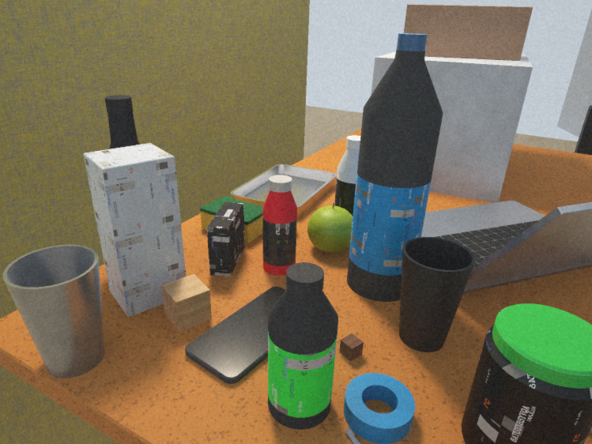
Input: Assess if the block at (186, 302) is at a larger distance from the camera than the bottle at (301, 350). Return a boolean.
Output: True
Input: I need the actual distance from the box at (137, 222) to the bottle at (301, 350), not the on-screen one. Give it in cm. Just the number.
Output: 24.3
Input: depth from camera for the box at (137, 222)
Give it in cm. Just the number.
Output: 46.9
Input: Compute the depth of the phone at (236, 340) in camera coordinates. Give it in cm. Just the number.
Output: 46.2
